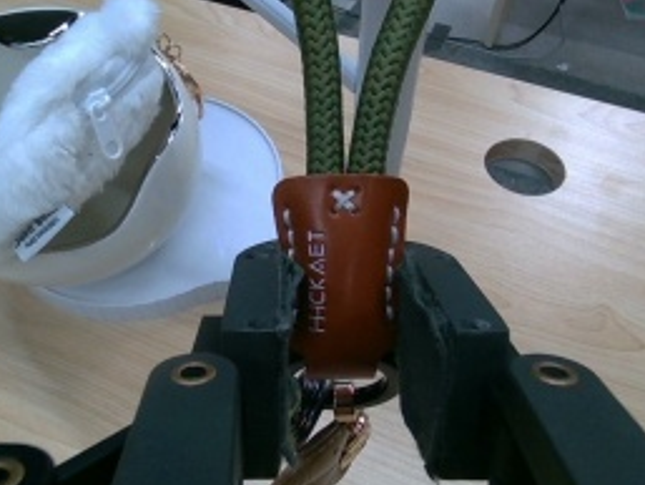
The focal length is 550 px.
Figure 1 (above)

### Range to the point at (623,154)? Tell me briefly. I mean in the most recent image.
Maybe 361 millimetres.

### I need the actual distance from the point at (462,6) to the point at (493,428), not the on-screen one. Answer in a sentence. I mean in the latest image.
I'd say 1790 millimetres.

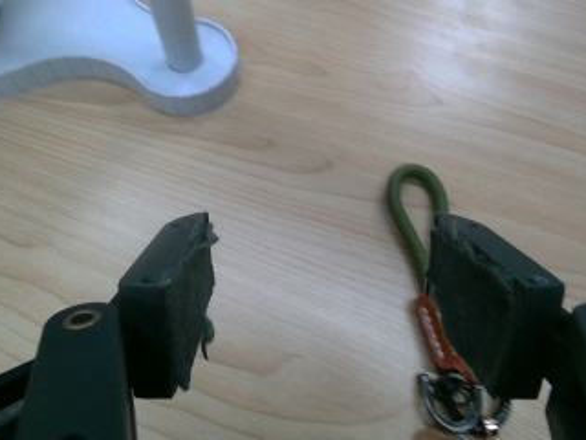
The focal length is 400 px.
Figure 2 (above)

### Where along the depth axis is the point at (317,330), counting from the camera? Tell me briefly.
Roughly 175 millimetres from the viewpoint.

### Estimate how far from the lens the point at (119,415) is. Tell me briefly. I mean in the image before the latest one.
About 252 millimetres from the camera.

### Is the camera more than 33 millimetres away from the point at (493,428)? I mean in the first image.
Yes.

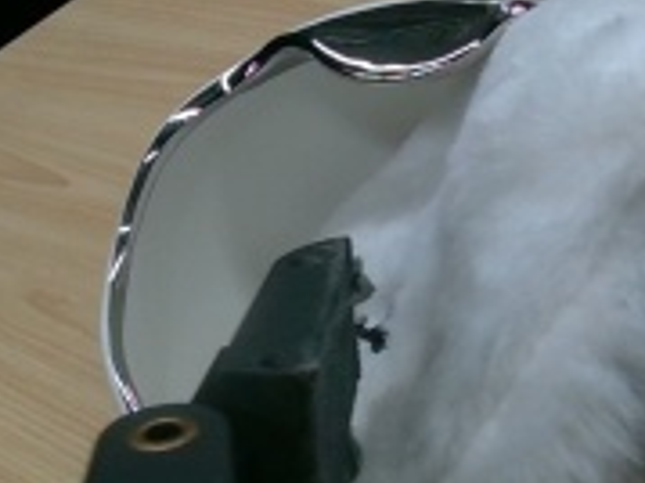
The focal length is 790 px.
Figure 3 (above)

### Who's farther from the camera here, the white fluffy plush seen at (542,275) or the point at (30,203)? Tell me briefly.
Farther: the point at (30,203)

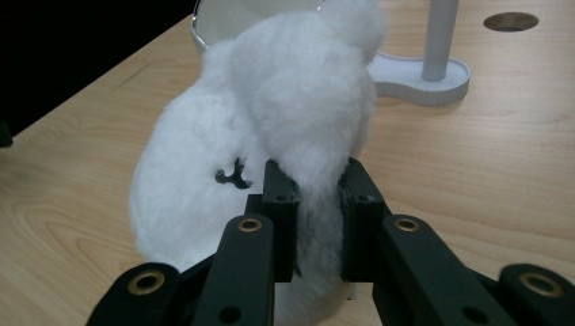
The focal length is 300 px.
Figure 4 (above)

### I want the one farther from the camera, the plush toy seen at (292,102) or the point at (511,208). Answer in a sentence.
The point at (511,208) is deeper.

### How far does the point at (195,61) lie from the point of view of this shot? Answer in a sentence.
It's 435 millimetres away.

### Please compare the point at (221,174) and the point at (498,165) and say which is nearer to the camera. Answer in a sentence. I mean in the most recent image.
That would be the point at (221,174).

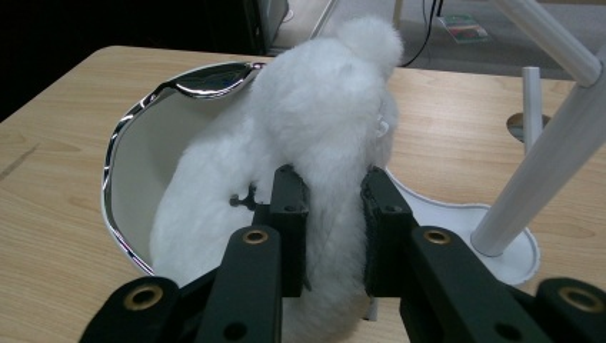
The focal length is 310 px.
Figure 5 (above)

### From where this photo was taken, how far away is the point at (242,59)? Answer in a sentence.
That's 398 millimetres.

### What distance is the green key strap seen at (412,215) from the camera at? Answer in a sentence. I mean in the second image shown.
It's roughly 198 millimetres from the lens.

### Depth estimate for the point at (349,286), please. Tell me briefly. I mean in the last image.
85 millimetres from the camera.

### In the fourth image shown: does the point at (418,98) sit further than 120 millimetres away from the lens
Yes.

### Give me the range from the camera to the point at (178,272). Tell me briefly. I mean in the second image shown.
Roughly 74 millimetres from the viewpoint.

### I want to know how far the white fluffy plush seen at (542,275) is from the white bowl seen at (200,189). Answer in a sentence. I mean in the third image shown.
It comes to 118 millimetres.

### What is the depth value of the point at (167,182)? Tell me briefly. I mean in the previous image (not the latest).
Somewhere near 118 millimetres.

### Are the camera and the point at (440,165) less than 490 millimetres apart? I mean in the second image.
Yes.

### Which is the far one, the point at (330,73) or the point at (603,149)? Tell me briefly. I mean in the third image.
The point at (330,73), I'd say.

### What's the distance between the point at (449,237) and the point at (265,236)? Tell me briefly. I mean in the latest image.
About 41 millimetres apart.

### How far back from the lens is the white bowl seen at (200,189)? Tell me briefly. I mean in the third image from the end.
Somewhere near 188 millimetres.

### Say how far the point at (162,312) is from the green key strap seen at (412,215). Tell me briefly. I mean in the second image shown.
Straight line: 155 millimetres.

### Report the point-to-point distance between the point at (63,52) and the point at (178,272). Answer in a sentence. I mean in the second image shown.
It's about 205 millimetres.

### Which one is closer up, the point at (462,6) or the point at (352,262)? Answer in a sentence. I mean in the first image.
The closer one is the point at (352,262).

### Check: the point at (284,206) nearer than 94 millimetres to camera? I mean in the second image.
No.

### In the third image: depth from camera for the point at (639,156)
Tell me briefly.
82 millimetres, roughly.

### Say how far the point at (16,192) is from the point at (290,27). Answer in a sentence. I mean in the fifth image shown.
It's about 1817 millimetres.

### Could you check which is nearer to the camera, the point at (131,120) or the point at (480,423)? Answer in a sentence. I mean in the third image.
The point at (480,423) is closer to the camera.

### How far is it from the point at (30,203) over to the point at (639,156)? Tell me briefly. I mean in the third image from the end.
Best guess: 309 millimetres.

